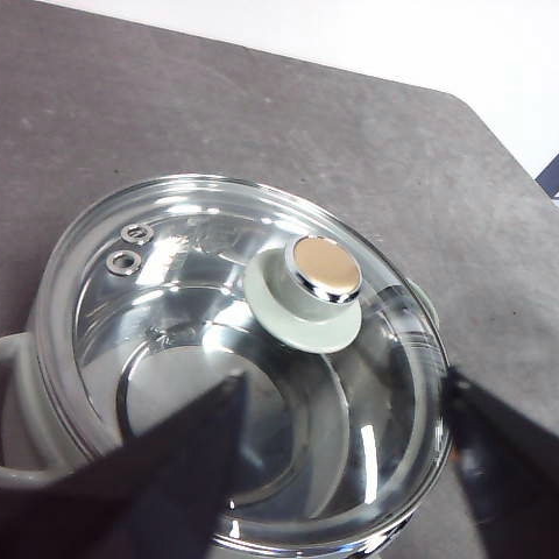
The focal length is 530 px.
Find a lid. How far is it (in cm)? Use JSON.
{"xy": [190, 280], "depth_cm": 35.9}
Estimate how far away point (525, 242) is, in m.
0.822
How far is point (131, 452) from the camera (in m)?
0.090
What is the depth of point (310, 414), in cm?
39.6
